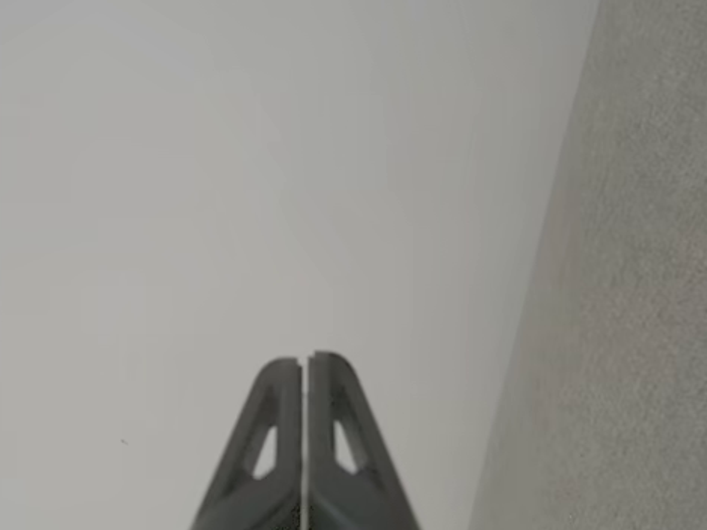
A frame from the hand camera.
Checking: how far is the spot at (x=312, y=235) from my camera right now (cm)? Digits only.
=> 52.7
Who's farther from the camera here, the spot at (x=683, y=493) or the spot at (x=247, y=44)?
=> spot at (x=247, y=44)
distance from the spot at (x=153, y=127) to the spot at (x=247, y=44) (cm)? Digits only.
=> 8.3
